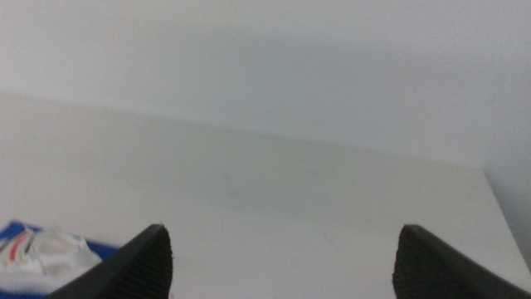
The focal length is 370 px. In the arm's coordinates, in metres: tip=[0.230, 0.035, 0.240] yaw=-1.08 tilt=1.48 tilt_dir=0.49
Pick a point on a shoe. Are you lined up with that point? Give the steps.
Shoe: at (37, 254)
Where the gripper would land if lowered vertically: below the picture
Gap right in the picture ≈ -0.234 m
Gap up in the picture ≈ 0.196 m
Picture right, in the arm's axes = (cos(yaw), sin(yaw)) = (cos(-1.08), sin(-1.08)) = (0.471, -0.882)
Picture up, in the arm's axes = (-sin(yaw), cos(yaw)) = (0.882, 0.471)
Move = gap right × picture right + gap up × picture up = -0.234 × (0.471, -0.882) + 0.196 × (0.882, 0.471) = (0.063, 0.299) m
Goal = tip + move = (0.230, 0.035) + (0.063, 0.299) = (0.293, 0.334) m
Length of the move = √(0.063² + 0.299²) = 0.306 m
Lined up (within 0.02 m)? 0.306 ≥ 0.02, so no
